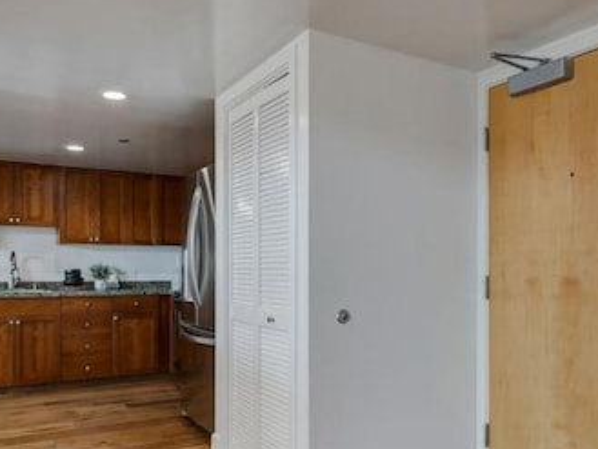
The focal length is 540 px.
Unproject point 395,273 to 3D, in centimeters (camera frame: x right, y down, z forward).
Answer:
(46, 24, 257)

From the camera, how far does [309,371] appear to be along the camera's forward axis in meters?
2.29

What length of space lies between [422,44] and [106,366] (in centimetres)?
415

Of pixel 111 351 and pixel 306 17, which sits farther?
pixel 111 351

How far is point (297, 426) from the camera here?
234 centimetres

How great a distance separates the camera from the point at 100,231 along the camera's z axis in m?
5.51

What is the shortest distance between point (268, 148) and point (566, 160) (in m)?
1.39

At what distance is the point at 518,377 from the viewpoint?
2607 millimetres

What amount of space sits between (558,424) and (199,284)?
2.17 metres

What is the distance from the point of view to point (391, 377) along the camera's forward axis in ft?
8.27

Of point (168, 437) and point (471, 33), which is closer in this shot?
point (471, 33)

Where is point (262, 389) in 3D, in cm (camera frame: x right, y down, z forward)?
(-19, 85, 269)

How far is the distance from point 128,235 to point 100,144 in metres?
1.34

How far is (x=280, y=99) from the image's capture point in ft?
8.60

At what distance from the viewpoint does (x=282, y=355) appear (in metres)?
2.52

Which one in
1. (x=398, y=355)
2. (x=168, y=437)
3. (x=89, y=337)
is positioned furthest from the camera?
(x=89, y=337)

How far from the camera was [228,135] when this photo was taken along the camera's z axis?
3.20m

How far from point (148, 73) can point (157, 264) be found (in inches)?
137

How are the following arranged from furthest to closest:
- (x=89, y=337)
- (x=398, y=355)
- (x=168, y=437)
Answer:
(x=89, y=337), (x=168, y=437), (x=398, y=355)

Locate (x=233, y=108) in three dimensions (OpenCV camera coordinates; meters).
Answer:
(-0.38, -0.66, 3.14)

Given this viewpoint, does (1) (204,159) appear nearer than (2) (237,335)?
No

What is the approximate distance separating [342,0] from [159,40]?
2.92 feet

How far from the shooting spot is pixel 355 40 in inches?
99.4
